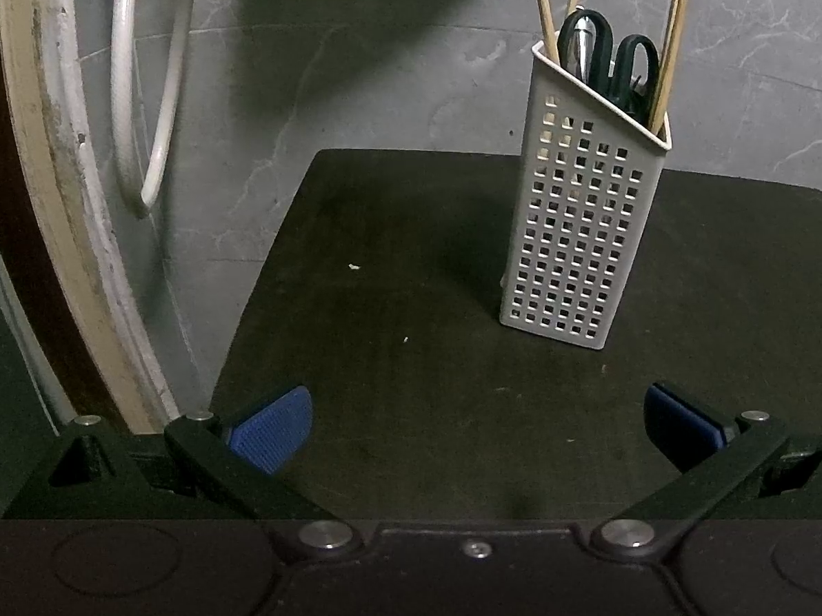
dist the white hose at [140, 198] to the white perforated utensil holder at [592, 167] - 0.364 metres
the white perforated utensil holder at [592, 167] width estimate - 0.070 metres
the white hose at [140, 198] vs the white perforated utensil holder at [592, 167] farther - The white hose
the long wooden stick at [554, 55] ↔ the scissors at [588, 61] distance - 0.034 metres
